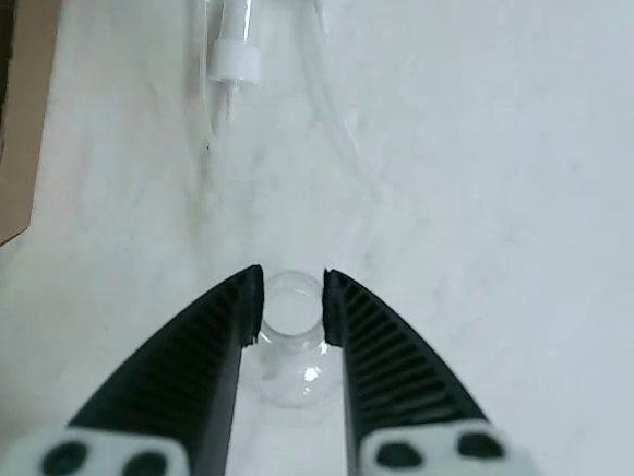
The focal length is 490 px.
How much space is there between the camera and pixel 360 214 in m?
0.265

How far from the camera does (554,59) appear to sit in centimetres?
27.0

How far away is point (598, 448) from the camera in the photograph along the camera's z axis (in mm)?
327

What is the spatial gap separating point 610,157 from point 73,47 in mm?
289

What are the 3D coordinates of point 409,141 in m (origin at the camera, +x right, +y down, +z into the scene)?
(0.049, -0.051, 0.263)

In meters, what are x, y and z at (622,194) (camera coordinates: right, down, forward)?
(0.177, -0.025, 0.296)

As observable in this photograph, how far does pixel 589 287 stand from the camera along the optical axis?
303mm

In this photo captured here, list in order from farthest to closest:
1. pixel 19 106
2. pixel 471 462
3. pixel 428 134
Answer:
pixel 428 134 > pixel 19 106 > pixel 471 462

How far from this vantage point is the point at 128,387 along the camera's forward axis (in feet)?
0.302

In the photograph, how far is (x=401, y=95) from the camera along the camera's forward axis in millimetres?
257

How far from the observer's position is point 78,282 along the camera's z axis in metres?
0.242

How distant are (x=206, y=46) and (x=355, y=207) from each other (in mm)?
109

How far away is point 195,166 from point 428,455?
19.5 cm

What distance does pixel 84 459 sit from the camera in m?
0.073

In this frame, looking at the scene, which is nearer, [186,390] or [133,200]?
[186,390]

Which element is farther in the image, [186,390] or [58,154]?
[58,154]

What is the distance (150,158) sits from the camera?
237mm

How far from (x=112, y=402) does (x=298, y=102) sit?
0.617 feet

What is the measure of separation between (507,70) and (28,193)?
24.6 centimetres

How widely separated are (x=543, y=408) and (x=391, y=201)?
0.165 m

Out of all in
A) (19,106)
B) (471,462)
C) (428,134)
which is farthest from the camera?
(428,134)

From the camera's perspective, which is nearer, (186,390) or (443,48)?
(186,390)

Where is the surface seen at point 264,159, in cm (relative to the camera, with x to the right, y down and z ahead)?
(-2.7, -3.9, 24.9)
